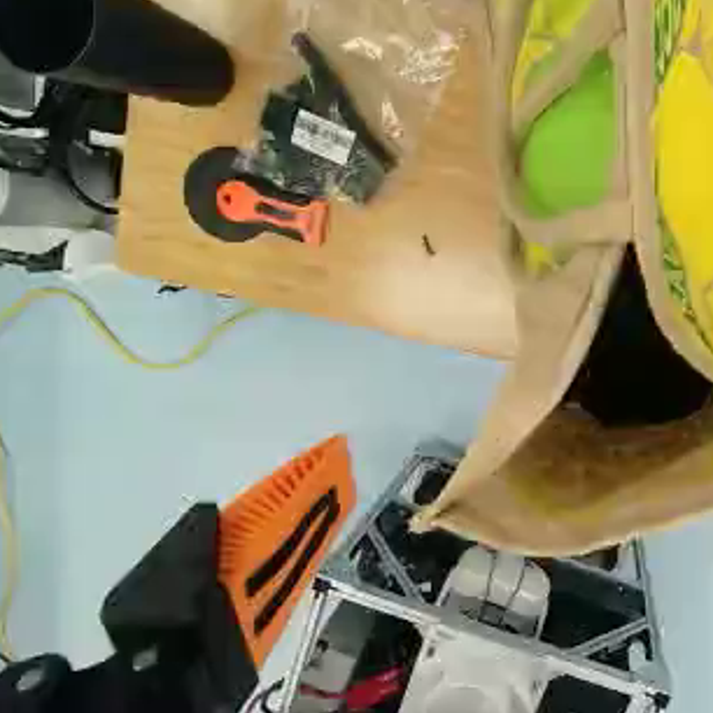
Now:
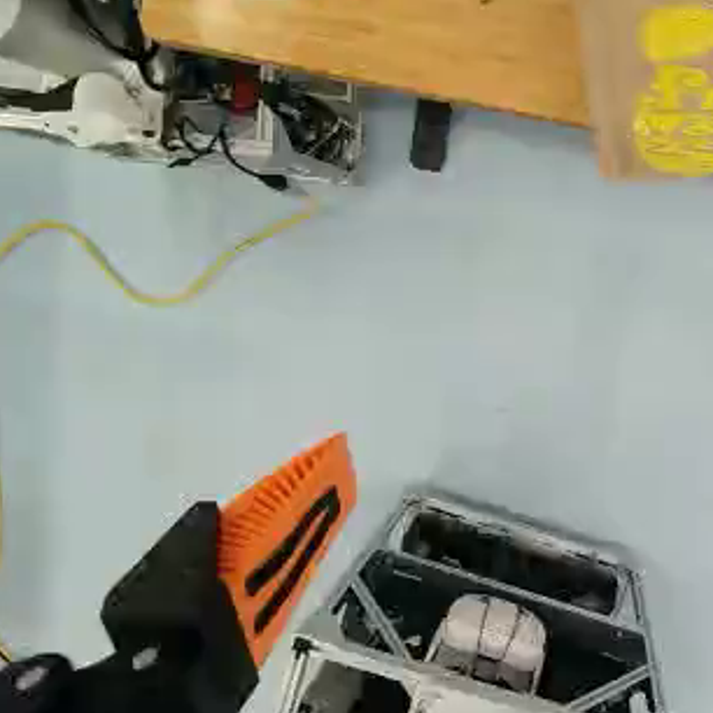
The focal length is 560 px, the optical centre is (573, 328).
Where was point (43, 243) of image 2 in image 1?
[47, 305]
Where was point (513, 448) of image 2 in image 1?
hidden
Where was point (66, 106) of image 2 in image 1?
[58, 265]
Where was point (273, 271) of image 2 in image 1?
[264, 343]
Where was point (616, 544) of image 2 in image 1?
hidden
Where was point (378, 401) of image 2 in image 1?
[362, 466]
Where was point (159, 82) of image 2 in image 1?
hidden
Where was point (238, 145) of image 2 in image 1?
hidden
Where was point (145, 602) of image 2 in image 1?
on the gripper
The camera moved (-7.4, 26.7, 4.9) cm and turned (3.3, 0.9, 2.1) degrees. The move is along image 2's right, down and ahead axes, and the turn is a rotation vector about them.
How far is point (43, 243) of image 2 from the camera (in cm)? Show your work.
In image 1: (47, 305)
Lens distortion: too large to triangulate
Estimated depth ~ 125.5 cm
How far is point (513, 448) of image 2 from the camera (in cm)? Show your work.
In image 1: hidden, so can't triangulate
Estimated depth ~ 130.4 cm
